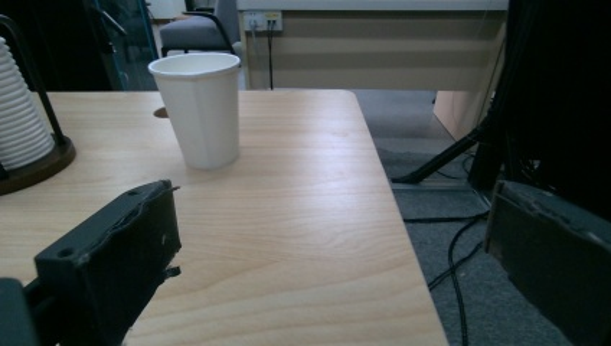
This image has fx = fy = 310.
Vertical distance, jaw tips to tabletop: 9 cm
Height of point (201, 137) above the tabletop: 4 cm
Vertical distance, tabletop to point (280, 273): 0 cm
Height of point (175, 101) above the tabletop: 7 cm
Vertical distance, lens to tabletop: 15 cm
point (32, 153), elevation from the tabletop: 2 cm
